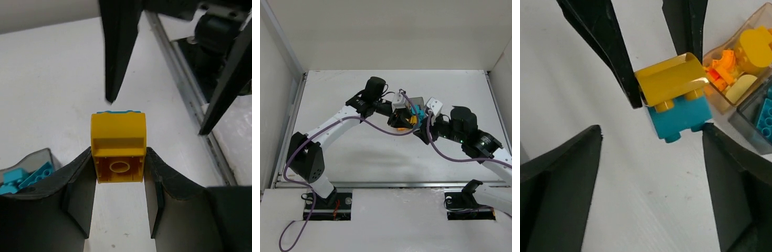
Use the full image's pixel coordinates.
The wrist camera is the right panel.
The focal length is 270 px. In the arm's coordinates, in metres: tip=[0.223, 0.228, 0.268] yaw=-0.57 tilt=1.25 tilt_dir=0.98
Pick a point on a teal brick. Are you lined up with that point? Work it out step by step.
Teal brick: pixel (680, 117)
Going straight down, the gripper lands at: (652, 130)
Error right in the image ≈ 0.014 m
Error up in the image ≈ 0.003 m
Image right, in the arm's axes = (cos(yaw), sin(yaw)) = (cos(-0.57), sin(-0.57)) = (0.842, -0.540)
Image up, in the arm's axes = (-sin(yaw), cos(yaw)) = (0.540, 0.842)
Move = error right · image right + error up · image up = 0.014 · (0.842, -0.540) + 0.003 · (0.540, 0.842) = (0.013, -0.005) m
Goal = tip + move = (0.223, 0.228) + (0.013, -0.005) = (0.236, 0.223) m
Length of the move = √(0.013² + (-0.005)²) = 0.014 m
Lined up (within 0.02 m)? 0.014 < 0.02, so yes
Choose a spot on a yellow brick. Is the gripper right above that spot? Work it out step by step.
Yellow brick: pixel (670, 84)
Going straight down, the gripper lands at: (652, 130)
Error right in the image ≈ 0.009 m
Error up in the image ≈ 0.016 m
Image right, in the arm's axes = (cos(yaw), sin(yaw)) = (cos(-0.57), sin(-0.57)) = (0.842, -0.540)
Image up, in the arm's axes = (-sin(yaw), cos(yaw)) = (0.540, 0.842)
Move = error right · image right + error up · image up = 0.009 · (0.842, -0.540) + 0.016 · (0.540, 0.842) = (0.016, 0.009) m
Goal = tip + move = (0.223, 0.228) + (0.016, 0.009) = (0.239, 0.237) m
Length of the move = √(0.016² + 0.009²) = 0.018 m
Lined up (within 0.02 m)? 0.018 < 0.02, so yes
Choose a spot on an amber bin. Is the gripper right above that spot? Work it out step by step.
Amber bin: pixel (771, 18)
Going straight down, the gripper lands at: (652, 130)
Error right in the image ≈ 0.183 m
Error up in the image ≈ 0.221 m
Image right, in the arm's axes = (cos(yaw), sin(yaw)) = (cos(-0.57), sin(-0.57)) = (0.842, -0.540)
Image up, in the arm's axes = (-sin(yaw), cos(yaw)) = (0.540, 0.842)
Move = error right · image right + error up · image up = 0.183 · (0.842, -0.540) + 0.221 · (0.540, 0.842) = (0.273, 0.087) m
Goal = tip + move = (0.223, 0.228) + (0.273, 0.087) = (0.496, 0.315) m
Length of the move = √(0.273² + 0.087²) = 0.287 m
Lined up (within 0.02 m)? 0.287 ≥ 0.02, so no
